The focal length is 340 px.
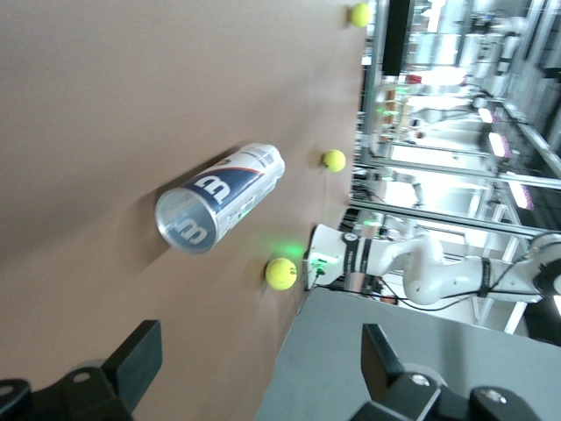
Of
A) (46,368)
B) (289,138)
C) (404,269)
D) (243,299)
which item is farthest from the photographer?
(404,269)

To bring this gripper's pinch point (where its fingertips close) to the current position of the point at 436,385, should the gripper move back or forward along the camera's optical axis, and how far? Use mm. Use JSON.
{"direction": "back", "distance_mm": 60}

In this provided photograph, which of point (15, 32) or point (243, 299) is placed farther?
point (243, 299)

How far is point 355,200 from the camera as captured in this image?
173.8cm

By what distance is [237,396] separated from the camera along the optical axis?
2.260 ft

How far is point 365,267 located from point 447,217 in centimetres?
80.8

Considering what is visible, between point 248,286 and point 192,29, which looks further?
point 248,286

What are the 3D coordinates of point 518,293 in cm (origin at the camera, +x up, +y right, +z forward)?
(-20.4, 60.8, 87.0)

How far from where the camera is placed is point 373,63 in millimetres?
1949

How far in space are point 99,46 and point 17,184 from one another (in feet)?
0.409

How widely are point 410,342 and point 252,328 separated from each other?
0.559 meters

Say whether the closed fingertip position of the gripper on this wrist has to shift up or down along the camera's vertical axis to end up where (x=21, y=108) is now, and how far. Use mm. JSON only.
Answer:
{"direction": "up", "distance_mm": 132}

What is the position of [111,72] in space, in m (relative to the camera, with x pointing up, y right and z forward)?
(0.118, -0.143, 0.281)

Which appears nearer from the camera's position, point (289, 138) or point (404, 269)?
point (289, 138)

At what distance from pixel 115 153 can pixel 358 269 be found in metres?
0.857

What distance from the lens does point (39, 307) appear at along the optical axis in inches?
10.05

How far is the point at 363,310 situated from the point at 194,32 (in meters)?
0.972

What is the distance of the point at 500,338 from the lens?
103.6 cm

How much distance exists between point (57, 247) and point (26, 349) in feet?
0.254

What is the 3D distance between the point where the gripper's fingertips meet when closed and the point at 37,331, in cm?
20.2

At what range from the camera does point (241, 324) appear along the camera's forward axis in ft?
2.099

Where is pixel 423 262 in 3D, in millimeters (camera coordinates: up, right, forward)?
(-136, 395, 952)

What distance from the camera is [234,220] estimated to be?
0.401 meters

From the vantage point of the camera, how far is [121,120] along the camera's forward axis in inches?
11.78

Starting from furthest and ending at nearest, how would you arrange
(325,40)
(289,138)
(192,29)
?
(325,40)
(289,138)
(192,29)

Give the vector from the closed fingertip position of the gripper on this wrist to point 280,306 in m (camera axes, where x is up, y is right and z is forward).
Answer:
(-0.175, 0.004, 0.711)

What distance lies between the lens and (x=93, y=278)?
299mm
